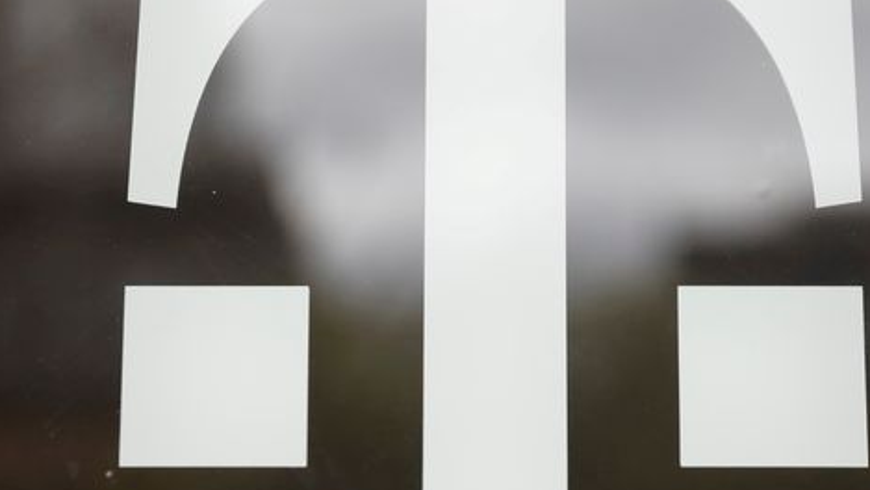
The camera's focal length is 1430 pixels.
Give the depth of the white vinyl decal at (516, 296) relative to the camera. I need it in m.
0.472
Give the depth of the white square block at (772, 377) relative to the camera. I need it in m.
0.470
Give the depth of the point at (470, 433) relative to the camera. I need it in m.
0.471
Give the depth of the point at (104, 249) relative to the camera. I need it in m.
0.474
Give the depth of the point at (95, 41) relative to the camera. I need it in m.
0.481
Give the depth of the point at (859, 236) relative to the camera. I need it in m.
0.473
